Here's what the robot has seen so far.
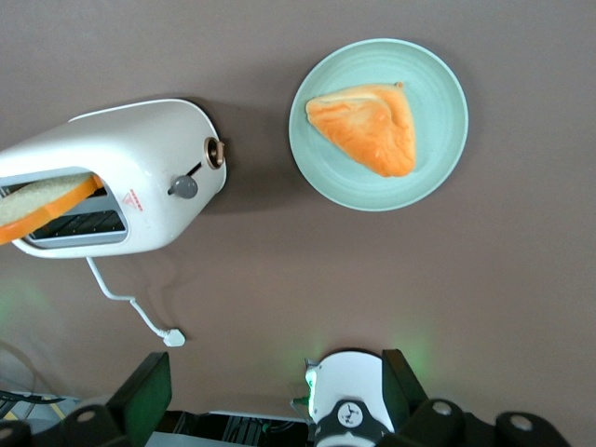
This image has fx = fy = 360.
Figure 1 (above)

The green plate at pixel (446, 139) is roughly 0.20 m across.
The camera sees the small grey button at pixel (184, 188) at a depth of 0.35 m.
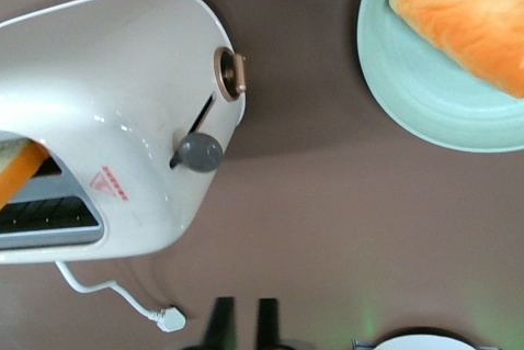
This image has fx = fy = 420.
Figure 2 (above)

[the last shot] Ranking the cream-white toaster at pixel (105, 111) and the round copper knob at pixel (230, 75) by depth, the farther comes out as the round copper knob.
